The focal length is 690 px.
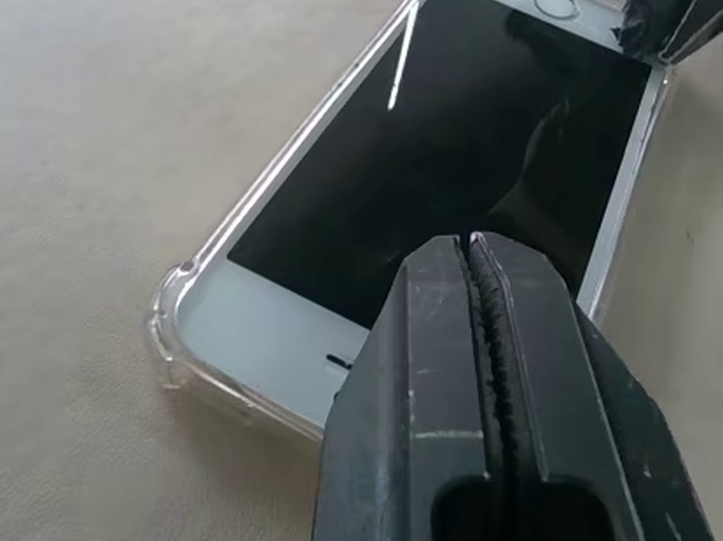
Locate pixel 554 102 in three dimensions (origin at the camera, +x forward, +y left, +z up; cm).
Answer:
(13.5, -3.9, 3.4)

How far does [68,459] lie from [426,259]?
0.188 ft

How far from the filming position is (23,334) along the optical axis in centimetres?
10.7

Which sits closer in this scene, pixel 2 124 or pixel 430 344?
pixel 430 344

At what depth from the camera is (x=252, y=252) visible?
113mm

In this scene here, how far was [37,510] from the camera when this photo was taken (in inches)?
3.74

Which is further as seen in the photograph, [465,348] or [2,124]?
[2,124]

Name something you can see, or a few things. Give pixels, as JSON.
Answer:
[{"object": "clear plastic phone case", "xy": [170, 321]}]

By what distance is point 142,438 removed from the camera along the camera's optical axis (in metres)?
0.10

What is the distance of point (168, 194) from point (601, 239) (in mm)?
78

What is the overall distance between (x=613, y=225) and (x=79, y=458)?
0.307 feet

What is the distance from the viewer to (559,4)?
15.2 cm

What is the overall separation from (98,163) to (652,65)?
0.12 m

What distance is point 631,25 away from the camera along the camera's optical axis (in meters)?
0.14

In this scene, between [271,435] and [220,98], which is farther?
[220,98]

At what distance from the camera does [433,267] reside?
0.265 ft

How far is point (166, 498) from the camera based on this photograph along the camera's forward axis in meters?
0.10

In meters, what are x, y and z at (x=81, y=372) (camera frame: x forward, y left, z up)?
(0.105, 0.041, -0.015)
